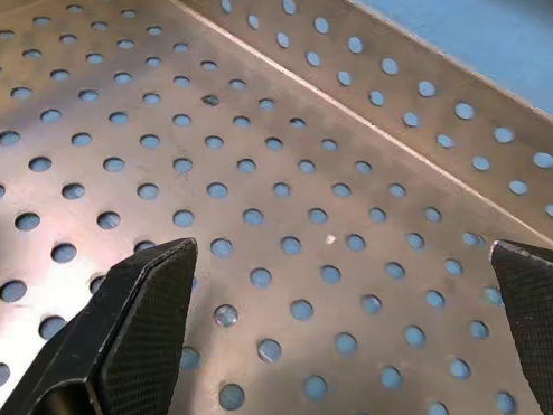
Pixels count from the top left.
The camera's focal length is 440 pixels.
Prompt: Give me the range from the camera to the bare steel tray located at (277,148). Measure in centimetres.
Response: About 16.0cm.

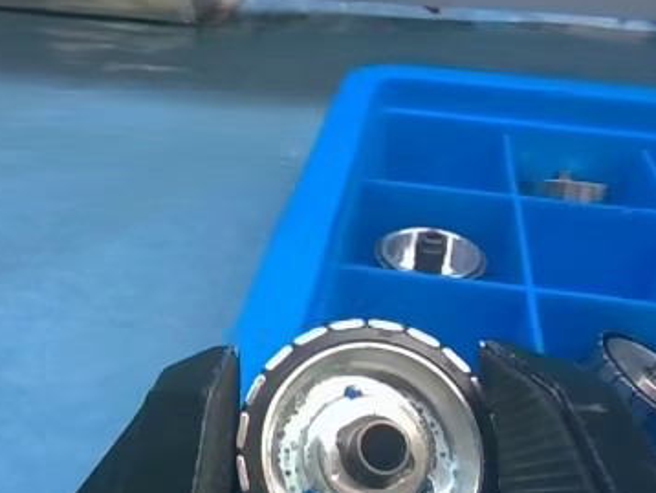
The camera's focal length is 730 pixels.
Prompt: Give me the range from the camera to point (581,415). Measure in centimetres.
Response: About 7.8cm.

